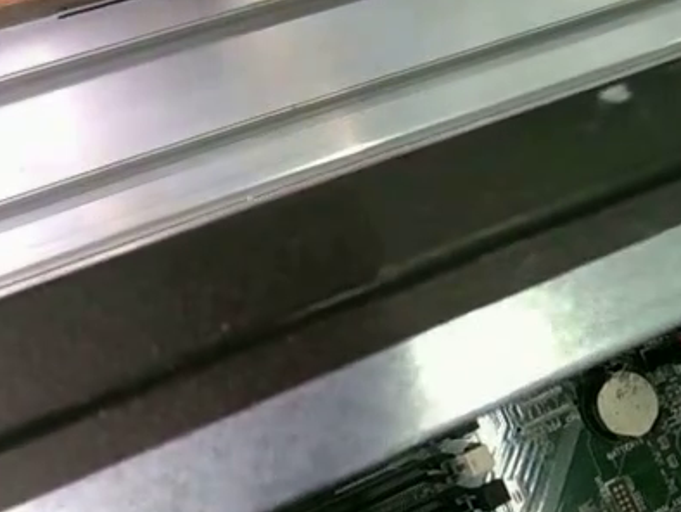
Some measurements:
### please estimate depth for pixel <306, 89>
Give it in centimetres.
23.4 centimeters

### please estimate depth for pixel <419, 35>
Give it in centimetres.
24.6 centimeters

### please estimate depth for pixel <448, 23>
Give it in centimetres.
24.9 centimeters

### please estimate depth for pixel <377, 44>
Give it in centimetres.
24.3 centimeters

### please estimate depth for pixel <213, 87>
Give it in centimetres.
23.0 centimeters

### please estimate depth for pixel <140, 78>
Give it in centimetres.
22.7 centimeters

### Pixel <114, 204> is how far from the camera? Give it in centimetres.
21.2 centimeters

